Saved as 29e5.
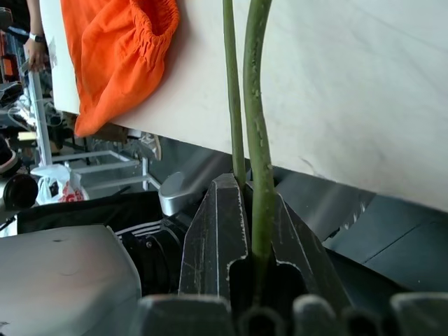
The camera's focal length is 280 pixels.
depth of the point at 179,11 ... 19.8 cm.
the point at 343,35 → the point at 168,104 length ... 15.3 cm.
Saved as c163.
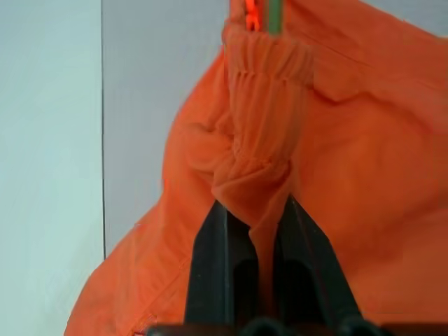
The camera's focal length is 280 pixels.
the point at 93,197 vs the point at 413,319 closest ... The point at 413,319.
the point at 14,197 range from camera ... 34.5 cm.
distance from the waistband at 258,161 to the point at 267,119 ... 1.0 cm.
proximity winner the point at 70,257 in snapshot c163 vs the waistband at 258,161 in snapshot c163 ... The waistband at 258,161 in snapshot c163.
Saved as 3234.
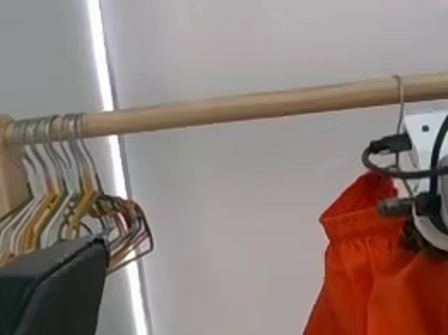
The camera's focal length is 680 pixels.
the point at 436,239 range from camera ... 49.4 cm.
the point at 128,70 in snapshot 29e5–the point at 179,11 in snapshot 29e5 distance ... 6.1 cm.
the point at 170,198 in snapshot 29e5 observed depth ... 47.9 cm.
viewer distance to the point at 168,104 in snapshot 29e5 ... 23.3 cm.
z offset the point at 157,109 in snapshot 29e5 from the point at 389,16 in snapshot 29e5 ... 14.9 cm.
